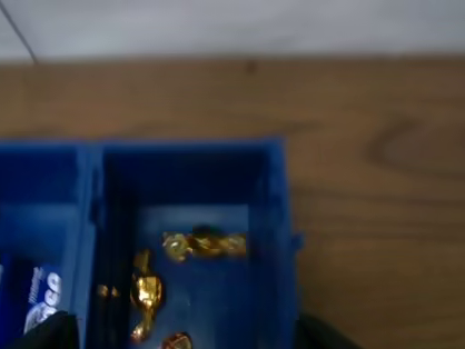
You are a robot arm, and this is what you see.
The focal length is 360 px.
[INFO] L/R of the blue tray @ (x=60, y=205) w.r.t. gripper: Left
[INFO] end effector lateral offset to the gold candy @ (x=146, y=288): Left by 3.6 cm
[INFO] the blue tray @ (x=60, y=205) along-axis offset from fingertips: 13.7 cm
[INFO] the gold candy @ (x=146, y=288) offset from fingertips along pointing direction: 9.4 cm
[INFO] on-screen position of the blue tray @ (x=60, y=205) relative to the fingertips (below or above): Above
